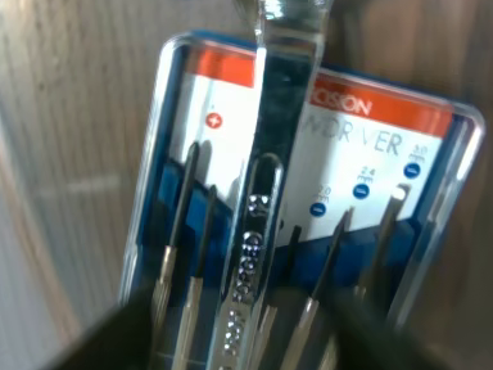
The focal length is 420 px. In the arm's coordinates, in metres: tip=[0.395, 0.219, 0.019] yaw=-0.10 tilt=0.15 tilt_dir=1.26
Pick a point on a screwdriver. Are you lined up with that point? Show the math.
Screwdriver: pixel (299, 337)
Going straight down, the gripper lands at: (240, 290)
Error right in the picture ~ 0.016 m
Error up in the picture ~ -0.019 m
Picture right, in the arm's axes = (cos(yaw), sin(yaw)) = (cos(-0.10), sin(-0.10)) = (0.995, -0.100)
Picture up, in the arm's axes = (-sin(yaw), cos(yaw)) = (0.100, 0.995)
Move = error right * picture right + error up * picture up = 0.016 * (0.995, -0.100) + (-0.019) * (0.100, 0.995) = (0.014, -0.021) m
Target = tip + move = (0.395, 0.219) + (0.014, -0.021) = (0.409, 0.198) m
Length of the move = sqrt(0.014**2 + (-0.021)**2) = 0.025 m
Lined up (within 0.02 m)? 0.025 >= 0.02, so no
